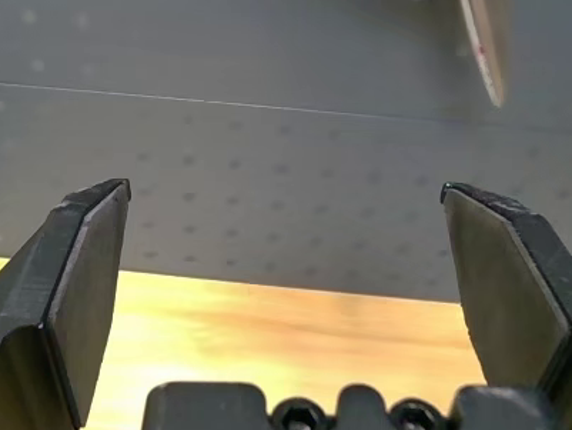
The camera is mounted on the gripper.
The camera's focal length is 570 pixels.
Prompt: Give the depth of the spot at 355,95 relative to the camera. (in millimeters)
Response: 258 millimeters

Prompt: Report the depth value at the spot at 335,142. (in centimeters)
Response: 27.6 centimeters

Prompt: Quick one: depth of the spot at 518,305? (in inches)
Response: 3.9 inches

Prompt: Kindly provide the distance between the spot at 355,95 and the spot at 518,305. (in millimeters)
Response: 175 millimeters

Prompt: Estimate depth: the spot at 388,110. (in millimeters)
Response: 264 millimeters

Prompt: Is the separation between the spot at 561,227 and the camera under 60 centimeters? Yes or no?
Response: Yes

